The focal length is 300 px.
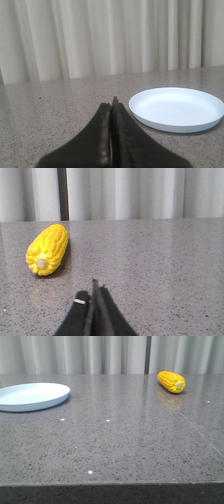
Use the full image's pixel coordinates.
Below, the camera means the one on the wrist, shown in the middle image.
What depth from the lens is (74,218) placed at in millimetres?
723

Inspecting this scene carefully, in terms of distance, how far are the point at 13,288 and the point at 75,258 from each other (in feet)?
0.410

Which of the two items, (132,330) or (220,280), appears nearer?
(132,330)

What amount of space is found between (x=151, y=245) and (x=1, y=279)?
265mm

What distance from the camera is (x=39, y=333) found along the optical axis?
30.1 centimetres

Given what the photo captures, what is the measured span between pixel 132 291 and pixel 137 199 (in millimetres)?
380

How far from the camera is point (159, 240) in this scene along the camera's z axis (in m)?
0.569

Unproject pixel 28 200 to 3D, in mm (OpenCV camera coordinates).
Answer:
(-210, -129, 737)

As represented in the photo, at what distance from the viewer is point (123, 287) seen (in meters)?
0.391

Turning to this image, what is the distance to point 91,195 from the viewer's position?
2.354 feet

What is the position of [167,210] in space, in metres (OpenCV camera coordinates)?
(0.131, -0.099, 0.716)

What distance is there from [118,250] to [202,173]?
327mm

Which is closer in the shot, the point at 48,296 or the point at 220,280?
the point at 48,296

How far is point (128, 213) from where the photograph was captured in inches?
28.18

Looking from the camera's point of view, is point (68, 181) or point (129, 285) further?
point (68, 181)

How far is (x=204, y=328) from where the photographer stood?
31.3cm

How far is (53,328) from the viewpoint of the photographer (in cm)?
30.8
